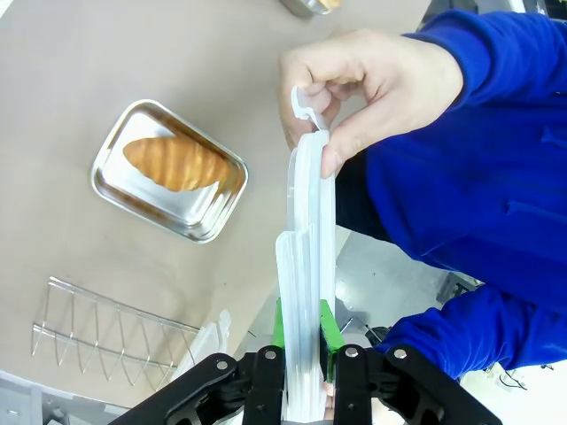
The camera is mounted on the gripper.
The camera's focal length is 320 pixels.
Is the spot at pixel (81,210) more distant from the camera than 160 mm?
Yes
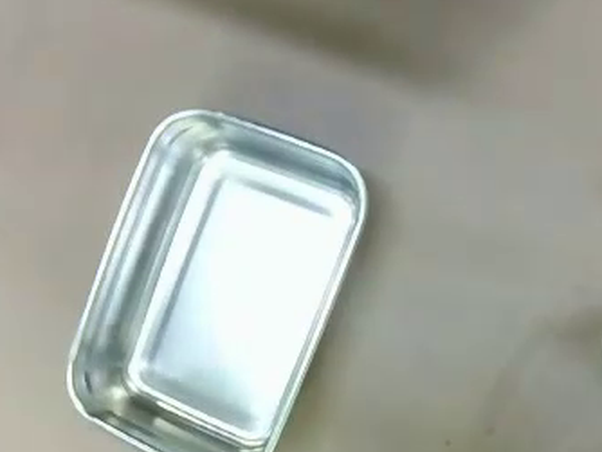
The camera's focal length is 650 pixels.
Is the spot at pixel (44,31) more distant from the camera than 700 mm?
No
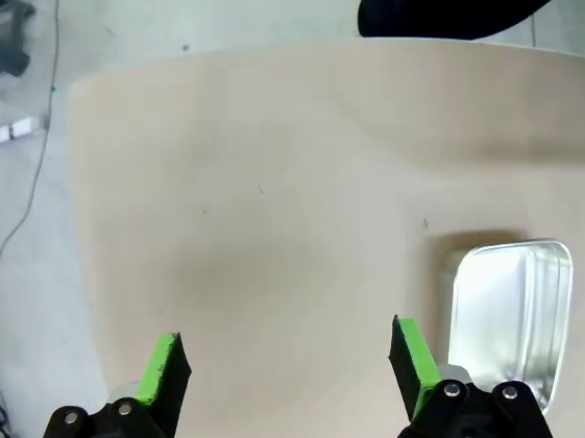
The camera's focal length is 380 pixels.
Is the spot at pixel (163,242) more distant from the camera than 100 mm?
Yes
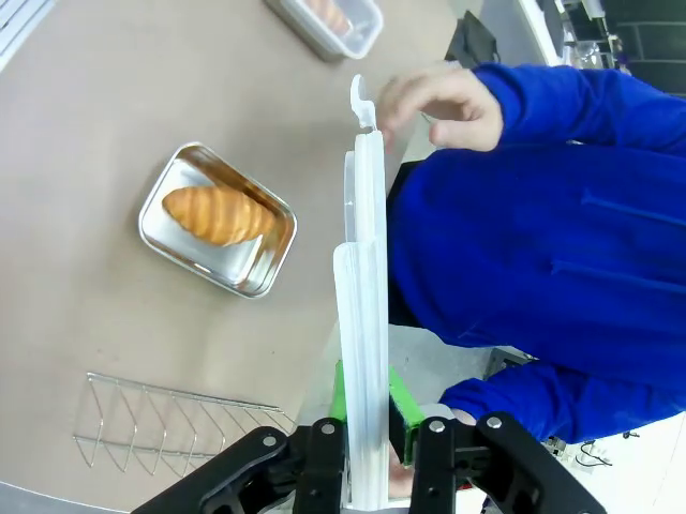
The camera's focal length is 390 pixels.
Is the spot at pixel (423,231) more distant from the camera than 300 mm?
Yes
